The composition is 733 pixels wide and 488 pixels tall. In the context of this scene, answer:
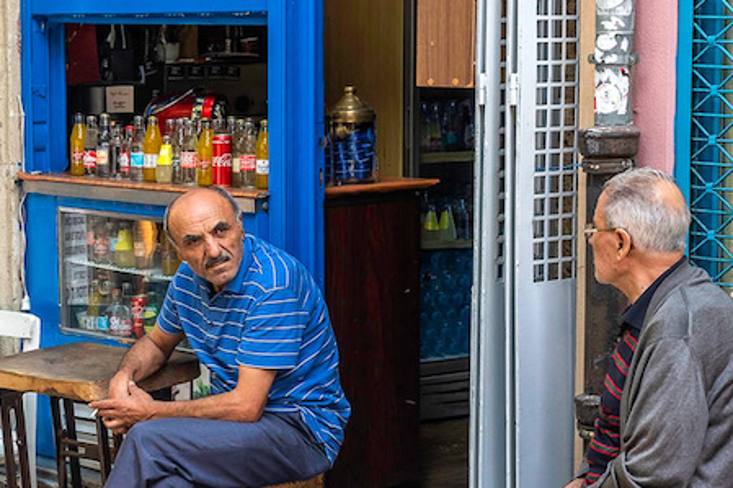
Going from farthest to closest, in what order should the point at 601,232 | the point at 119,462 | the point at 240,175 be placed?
the point at 240,175, the point at 119,462, the point at 601,232

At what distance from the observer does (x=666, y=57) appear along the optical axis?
5396 mm

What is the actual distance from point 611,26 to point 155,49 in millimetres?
3004

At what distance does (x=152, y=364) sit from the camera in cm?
623

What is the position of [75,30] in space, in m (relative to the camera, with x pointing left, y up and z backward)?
(1.23, 0.91, -7.78)

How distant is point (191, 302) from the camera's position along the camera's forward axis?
6.17 m

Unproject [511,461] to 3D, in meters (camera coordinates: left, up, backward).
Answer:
(-0.43, -0.65, -5.52)

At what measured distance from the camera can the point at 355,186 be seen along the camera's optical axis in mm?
7084

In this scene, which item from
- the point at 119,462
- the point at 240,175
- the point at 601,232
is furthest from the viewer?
the point at 240,175

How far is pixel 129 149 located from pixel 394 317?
4.18 ft

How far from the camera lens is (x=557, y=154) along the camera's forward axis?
5509 mm

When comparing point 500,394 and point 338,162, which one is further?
point 338,162

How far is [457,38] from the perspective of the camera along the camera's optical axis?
220 inches

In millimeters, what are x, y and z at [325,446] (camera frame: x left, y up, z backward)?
(134, -667, -6082)

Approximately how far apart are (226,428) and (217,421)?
1.5 inches

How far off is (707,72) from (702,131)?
0.17 metres

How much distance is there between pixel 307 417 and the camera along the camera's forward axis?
237 inches

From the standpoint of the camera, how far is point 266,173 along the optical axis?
690 centimetres

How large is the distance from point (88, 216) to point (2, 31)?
86cm

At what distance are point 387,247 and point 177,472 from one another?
1.81 meters

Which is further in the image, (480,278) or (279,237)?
(279,237)

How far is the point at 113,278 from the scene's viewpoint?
758 cm

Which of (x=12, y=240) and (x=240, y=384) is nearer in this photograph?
(x=240, y=384)
